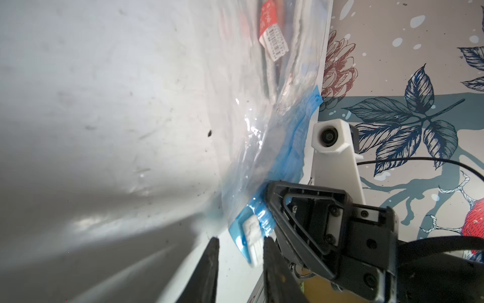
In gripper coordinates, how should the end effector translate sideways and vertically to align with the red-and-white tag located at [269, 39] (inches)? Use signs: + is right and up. (0.9, 3.9)
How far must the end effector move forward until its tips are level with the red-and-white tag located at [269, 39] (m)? 0.094
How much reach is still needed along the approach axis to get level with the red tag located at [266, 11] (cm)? 9.1
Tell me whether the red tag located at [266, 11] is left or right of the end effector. right
